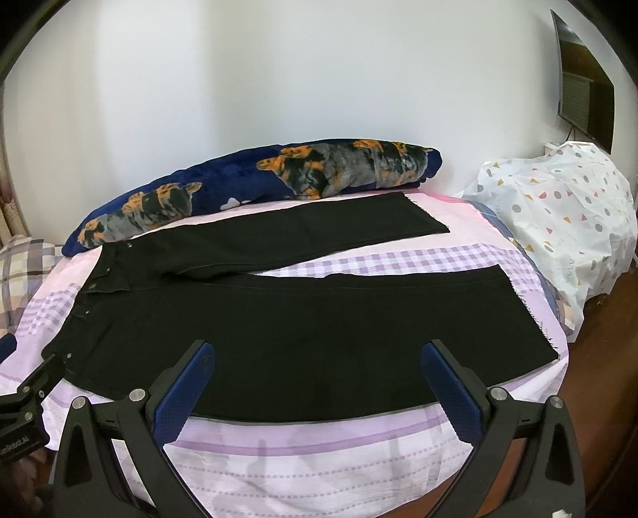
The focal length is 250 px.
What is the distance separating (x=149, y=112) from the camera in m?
0.445

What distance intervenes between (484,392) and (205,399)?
0.243 metres

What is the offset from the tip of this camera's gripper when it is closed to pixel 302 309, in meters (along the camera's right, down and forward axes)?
(-0.021, 0.012, 0.172)

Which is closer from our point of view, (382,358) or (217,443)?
(217,443)

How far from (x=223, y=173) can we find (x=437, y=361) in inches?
21.34

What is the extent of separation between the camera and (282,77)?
1.549 feet

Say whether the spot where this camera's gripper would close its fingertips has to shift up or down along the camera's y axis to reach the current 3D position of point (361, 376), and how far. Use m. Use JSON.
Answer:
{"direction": "down", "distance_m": 0.071}

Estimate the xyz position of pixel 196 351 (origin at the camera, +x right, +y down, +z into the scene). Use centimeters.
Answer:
(-5.2, 3.5, 9.3)

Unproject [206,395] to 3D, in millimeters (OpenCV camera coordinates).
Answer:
(-115, 129, 211)

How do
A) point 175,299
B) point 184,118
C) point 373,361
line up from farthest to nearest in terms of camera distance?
point 184,118, point 175,299, point 373,361

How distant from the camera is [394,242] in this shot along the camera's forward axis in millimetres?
417

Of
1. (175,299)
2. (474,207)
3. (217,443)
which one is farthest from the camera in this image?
(474,207)

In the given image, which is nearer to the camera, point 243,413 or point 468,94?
point 243,413

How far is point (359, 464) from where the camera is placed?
169 millimetres

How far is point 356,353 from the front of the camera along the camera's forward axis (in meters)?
0.250

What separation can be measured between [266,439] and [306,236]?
32.6cm

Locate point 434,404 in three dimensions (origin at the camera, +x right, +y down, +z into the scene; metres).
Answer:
(0.119, 0.138, 0.204)

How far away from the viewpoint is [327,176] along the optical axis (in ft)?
1.732

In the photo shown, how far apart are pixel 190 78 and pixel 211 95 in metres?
0.084

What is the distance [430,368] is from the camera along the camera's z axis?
0.095 meters

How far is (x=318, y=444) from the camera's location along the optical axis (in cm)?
18.6

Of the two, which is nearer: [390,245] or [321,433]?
[321,433]

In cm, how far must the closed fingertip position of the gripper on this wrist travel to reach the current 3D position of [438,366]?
6.4

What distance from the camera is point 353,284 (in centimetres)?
33.3

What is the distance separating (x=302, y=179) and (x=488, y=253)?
0.419 metres

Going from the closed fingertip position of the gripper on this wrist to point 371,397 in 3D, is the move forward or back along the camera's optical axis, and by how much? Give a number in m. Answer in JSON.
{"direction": "forward", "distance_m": 0.084}

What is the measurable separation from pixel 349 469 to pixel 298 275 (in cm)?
26.3
